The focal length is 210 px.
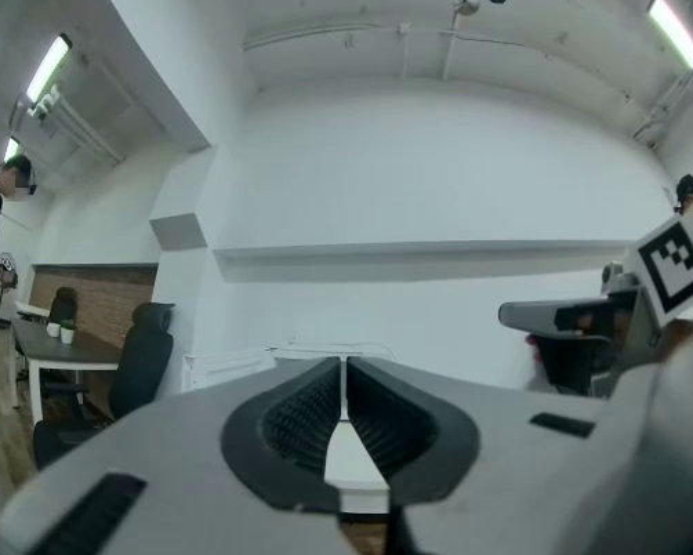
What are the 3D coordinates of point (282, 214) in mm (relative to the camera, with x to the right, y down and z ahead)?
(-334, -323, 1015)

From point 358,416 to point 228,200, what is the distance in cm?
132.5

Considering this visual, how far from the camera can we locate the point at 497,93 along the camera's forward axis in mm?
1143

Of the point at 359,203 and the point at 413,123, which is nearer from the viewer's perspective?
the point at 359,203

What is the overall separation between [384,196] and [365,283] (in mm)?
451

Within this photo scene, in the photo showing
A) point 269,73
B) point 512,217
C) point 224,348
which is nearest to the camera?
point 512,217

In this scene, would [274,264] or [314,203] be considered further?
[274,264]

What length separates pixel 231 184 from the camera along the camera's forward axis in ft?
3.687

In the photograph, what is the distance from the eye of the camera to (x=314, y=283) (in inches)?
42.69

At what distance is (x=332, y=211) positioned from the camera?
98.9 cm

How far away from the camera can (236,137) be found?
122.9cm

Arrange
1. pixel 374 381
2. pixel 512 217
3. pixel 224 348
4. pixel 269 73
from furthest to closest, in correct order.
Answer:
pixel 269 73 > pixel 224 348 > pixel 512 217 > pixel 374 381

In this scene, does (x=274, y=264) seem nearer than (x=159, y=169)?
Yes

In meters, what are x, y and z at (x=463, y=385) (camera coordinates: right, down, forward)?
(0.045, 0.043, 0.072)

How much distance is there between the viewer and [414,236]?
914 mm

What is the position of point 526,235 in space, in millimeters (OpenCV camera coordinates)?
(916, -186, 857)

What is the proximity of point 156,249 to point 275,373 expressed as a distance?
1658mm

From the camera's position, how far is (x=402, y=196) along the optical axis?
0.969 meters

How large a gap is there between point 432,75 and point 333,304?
2.007 m

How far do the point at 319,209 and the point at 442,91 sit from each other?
4.710 feet

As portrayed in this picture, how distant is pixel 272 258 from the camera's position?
114.0 cm

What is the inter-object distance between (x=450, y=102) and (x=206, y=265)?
1971 mm

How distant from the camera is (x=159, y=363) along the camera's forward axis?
0.659 metres
